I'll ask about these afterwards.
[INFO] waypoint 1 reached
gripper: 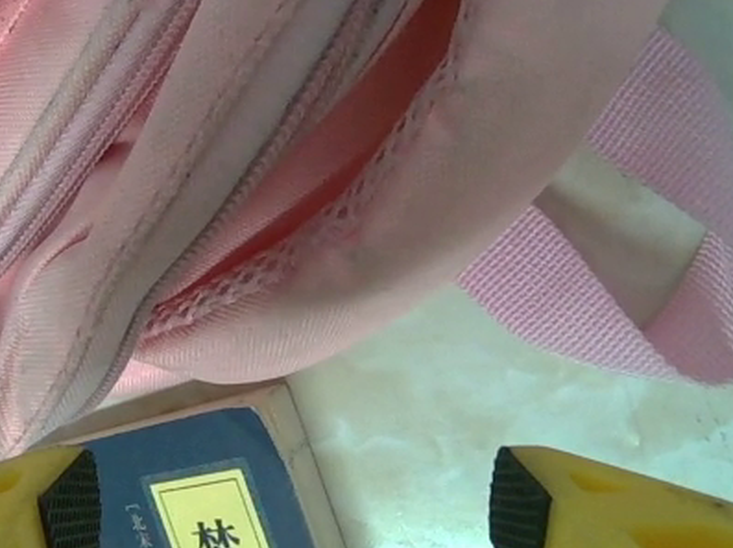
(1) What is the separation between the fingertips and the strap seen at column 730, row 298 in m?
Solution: 0.093
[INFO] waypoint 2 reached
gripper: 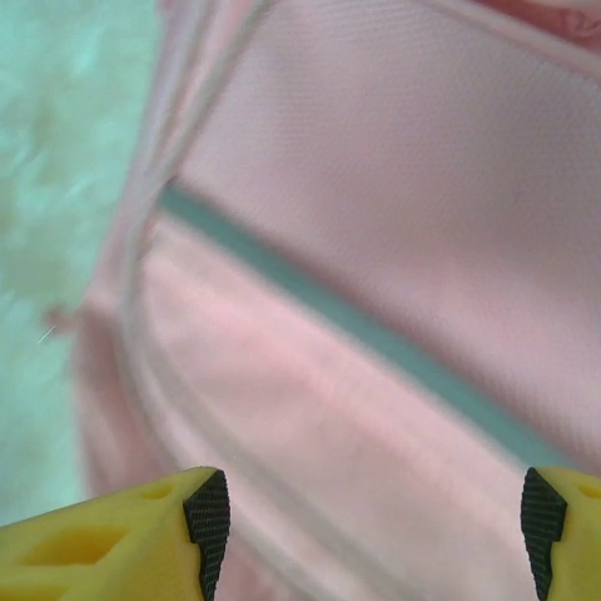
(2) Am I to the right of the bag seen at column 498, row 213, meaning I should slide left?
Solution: No.
